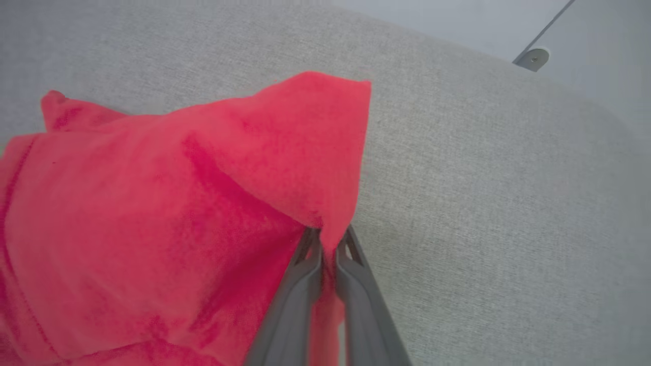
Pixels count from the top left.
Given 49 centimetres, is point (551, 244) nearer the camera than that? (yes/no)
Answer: yes
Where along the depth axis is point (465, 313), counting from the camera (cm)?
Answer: 17.1
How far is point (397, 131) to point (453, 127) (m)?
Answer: 0.054
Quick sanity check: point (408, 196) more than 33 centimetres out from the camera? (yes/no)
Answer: no
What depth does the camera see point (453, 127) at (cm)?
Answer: 22.1
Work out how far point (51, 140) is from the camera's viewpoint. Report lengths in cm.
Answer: 15.5
